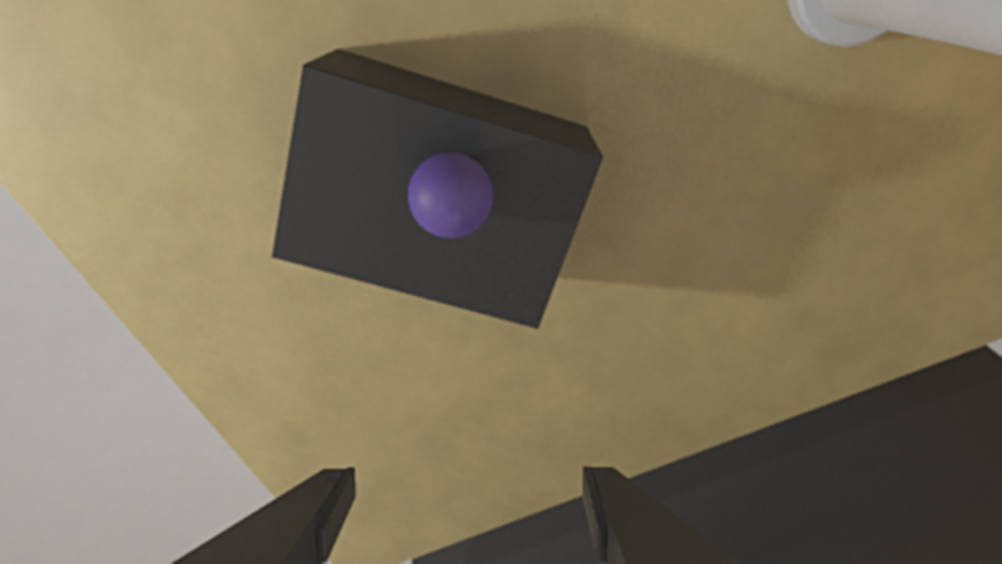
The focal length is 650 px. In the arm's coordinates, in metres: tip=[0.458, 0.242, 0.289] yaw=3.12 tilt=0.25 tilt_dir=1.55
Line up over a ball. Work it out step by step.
Ball: at (450, 195)
Going straight down, the gripper lands at: (491, 157)
Gap right in the picture ≈ -0.024 m
Gap up in the picture ≈ -0.010 m
Picture right, in the arm's axes = (cos(yaw), sin(yaw)) = (cos(3.12), sin(3.12)) = (-1.000, 0.022)
Picture up, in the arm's axes = (-sin(yaw), cos(yaw)) = (-0.022, -1.000)
Move = gap right · picture right + gap up · picture up = -0.024 · (-1.000, 0.022) + (-0.010) · (-0.022, -1.000) = (0.024, 0.009) m
Target = tip + move = (0.458, 0.242) + (0.024, 0.009) = (0.482, 0.251) m
Length of the move = √(0.024² + 0.009²) = 0.026 m
Lined up before moving (within 0.02 m)? 0.026 ≥ 0.02, so no
